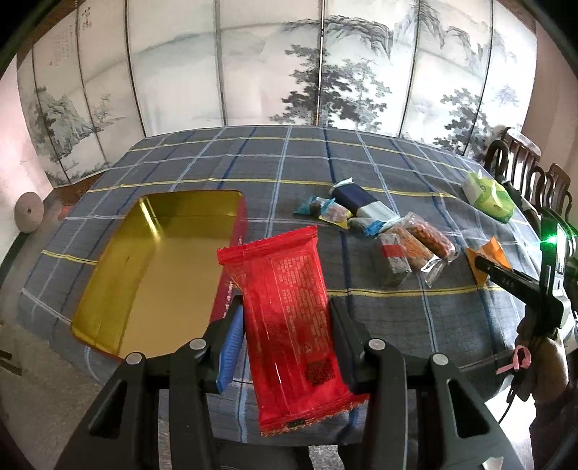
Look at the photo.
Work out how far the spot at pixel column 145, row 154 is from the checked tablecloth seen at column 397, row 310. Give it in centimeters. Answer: roughly 71.6 cm
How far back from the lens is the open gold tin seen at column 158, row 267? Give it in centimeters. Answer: That's 26.3 cm.
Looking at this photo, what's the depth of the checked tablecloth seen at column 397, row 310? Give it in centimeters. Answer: Estimated at 22.4 cm.
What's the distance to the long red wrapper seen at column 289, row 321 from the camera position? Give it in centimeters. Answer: It's about 10.6 cm away.
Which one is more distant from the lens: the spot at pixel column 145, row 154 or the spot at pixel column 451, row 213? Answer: the spot at pixel column 145, row 154
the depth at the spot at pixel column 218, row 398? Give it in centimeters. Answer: The spot at pixel column 218, row 398 sits about 16.4 cm away.
